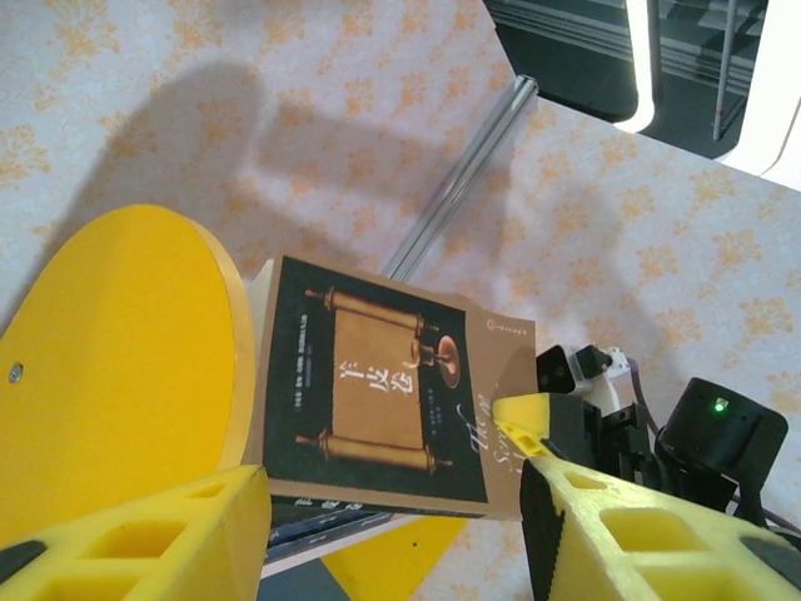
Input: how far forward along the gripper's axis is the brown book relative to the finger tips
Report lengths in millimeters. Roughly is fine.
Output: 168
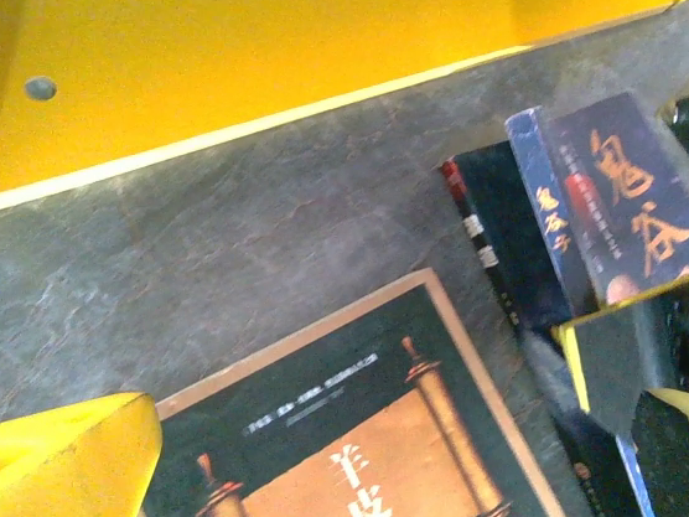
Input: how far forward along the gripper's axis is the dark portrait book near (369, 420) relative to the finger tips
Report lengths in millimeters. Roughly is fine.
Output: 75
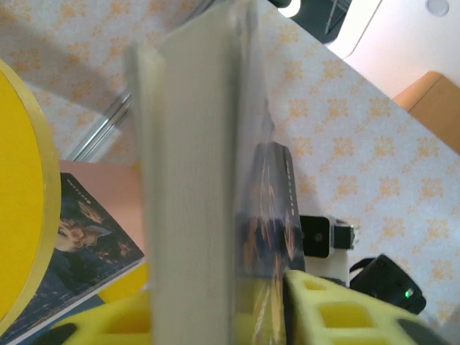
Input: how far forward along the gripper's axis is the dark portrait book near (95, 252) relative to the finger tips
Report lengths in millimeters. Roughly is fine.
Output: 165
